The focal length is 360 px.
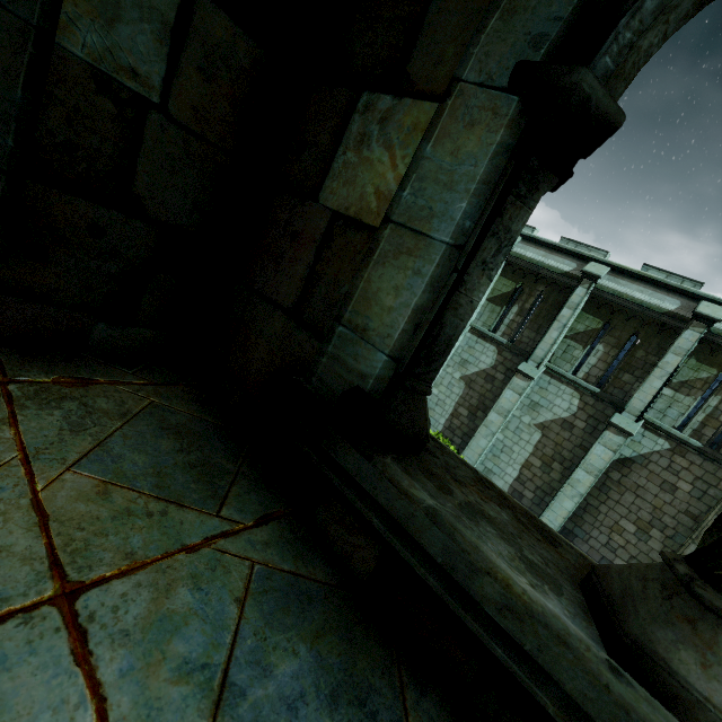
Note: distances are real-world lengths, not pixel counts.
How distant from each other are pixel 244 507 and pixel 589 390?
15852 millimetres

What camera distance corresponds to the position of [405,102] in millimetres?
1209

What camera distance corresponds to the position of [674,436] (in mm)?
12531

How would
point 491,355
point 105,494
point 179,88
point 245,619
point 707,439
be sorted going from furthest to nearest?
point 491,355
point 707,439
point 179,88
point 105,494
point 245,619

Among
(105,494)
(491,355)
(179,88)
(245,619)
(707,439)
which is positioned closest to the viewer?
(245,619)

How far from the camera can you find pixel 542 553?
1.04m

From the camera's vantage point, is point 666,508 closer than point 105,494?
No

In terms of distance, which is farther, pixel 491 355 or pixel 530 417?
pixel 491 355

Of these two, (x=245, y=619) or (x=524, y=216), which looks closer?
(x=245, y=619)

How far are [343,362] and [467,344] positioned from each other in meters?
16.5

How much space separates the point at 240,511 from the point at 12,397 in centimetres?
85

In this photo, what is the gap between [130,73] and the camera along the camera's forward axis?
4.11ft

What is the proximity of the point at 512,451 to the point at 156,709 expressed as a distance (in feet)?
53.8

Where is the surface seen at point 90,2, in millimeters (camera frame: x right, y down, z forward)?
(-833, -1105, 1113)

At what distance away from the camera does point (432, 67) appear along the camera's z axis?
116 cm

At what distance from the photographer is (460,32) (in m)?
1.11

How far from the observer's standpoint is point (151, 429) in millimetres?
1375

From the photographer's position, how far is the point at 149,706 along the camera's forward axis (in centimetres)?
69

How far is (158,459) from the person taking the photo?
1.25 metres

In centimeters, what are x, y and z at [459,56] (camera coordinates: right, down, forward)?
(30, -93, 111)

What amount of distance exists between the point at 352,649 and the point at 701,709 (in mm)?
736

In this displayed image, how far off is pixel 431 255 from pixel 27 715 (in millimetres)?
1304

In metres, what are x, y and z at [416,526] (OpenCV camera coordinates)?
(0.15, 0.45, 0.99)
